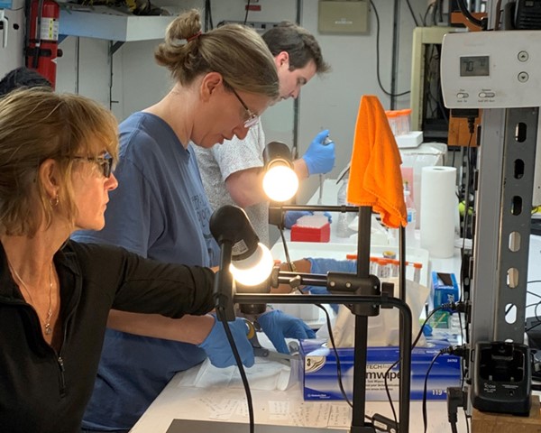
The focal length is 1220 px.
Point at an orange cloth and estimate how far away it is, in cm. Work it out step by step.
Location: (376, 165)
Endpoints: (365, 95), (387, 225)
Size in pixels = √((387 − 365)² + (225 − 95)²) = 132 px
True size ≈ 20.1 cm
Depth = focal length × true size / size in pixels = 1220 × 20.1 / 132 = 185.8 cm
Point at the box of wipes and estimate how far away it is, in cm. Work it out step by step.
Location: (375, 372)
Endpoints: (301, 370), (460, 373)
Size in pixels = √((460 − 301)² + (373 − 370)²) = 159 px
True size ≈ 30.8 cm
Depth = focal length × true size / size in pixels = 1220 × 30.8 / 159 = 236.3 cm
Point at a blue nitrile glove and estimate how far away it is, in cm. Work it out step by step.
Location: (283, 328)
Endpoints: (257, 320), (315, 337)
Size in pixels = √((315 − 257)² + (337 − 320)²) = 60 px
True size ≈ 12.9 cm
Depth = focal length × true size / size in pixels = 1220 × 12.9 / 60 = 262.3 cm
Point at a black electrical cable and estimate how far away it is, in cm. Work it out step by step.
Location: (329, 330)
Endpoints: (279, 227), (371, 420)
Size in pixels = √((371 − 279)² + (420 − 227)²) = 214 px
True size ≈ 39.1 cm
Depth = focal length × true size / size in pixels = 1220 × 39.1 / 214 = 222.9 cm
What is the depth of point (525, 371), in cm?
193.1
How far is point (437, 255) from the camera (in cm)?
361.2
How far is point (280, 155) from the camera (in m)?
2.257
